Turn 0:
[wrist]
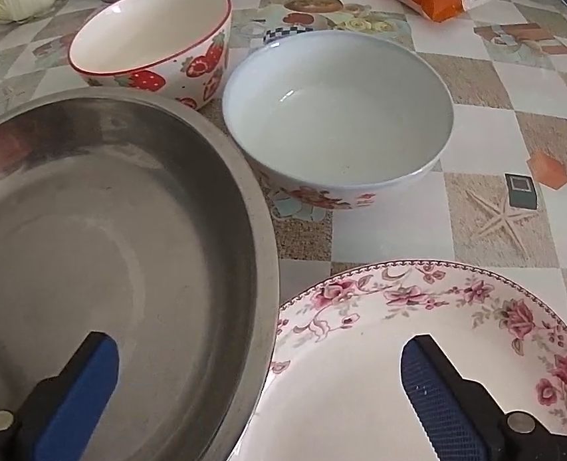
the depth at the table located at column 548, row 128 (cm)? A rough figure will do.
About 25cm
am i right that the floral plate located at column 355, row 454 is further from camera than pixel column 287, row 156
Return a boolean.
False
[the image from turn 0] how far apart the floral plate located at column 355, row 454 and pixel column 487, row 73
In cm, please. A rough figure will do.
About 28cm
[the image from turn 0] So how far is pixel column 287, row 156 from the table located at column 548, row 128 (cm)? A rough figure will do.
About 20cm
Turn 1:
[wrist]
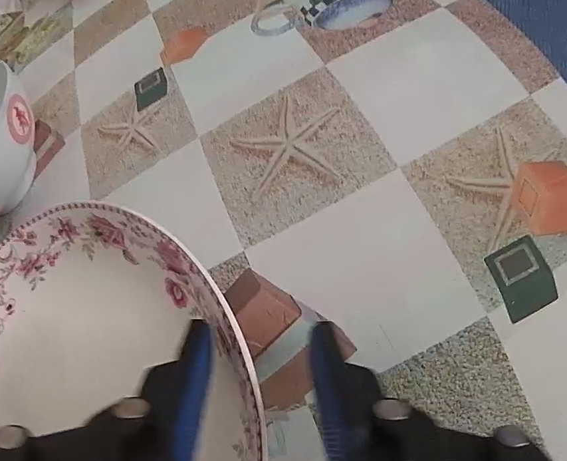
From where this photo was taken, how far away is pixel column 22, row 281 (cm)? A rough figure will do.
About 17cm
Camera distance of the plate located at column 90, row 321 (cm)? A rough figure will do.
About 16cm
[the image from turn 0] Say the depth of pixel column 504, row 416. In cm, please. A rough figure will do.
About 7cm
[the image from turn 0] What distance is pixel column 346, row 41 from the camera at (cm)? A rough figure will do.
About 22cm
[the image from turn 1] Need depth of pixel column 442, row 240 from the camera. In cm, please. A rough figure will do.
About 13cm
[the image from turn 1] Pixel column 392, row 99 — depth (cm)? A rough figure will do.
About 16cm
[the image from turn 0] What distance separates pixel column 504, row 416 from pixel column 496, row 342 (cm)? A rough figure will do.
About 11cm
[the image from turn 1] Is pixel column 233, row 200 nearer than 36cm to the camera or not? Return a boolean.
True
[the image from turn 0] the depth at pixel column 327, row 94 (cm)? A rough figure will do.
About 23cm
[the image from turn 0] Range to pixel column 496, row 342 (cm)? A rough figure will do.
About 17cm
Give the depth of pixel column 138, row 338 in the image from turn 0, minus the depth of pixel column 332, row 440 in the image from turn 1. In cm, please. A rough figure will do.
9cm
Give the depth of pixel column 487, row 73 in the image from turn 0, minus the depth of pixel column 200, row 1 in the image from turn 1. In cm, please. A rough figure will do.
5cm
